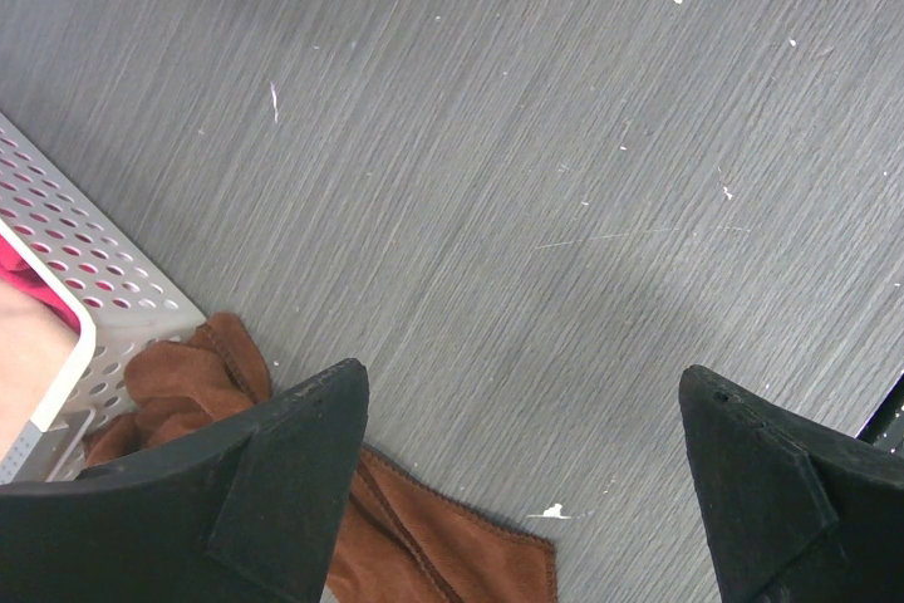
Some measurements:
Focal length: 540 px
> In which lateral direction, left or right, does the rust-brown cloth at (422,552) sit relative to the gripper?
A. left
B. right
A.
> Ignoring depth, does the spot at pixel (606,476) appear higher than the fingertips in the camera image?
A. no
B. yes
A.
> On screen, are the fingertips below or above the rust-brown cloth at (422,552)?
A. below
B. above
B.
